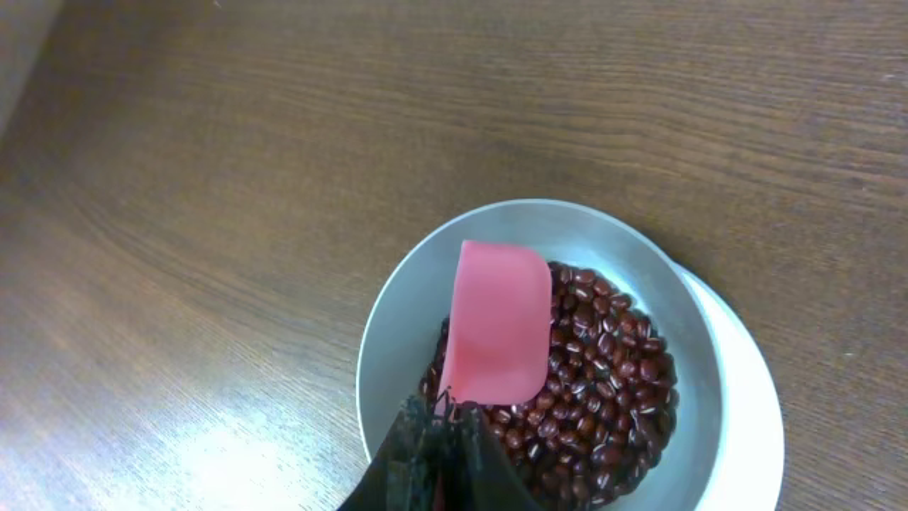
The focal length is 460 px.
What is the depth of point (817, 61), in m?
0.207
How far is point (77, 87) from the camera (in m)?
0.558
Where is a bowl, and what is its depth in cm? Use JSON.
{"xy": [569, 232], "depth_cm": 16.5}
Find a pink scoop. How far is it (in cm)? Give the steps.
Location: (497, 356)
Edge pixels: (450, 319), (547, 333)
Apparent span = sqrt((547 - 450)^2 + (333 - 319)^2) = 98 px
True span: about 2.4 cm
Distance from the camera = focal length * true span / apparent span = 460 * 2.4 / 98 = 11.3 cm
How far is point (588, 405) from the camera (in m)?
0.170
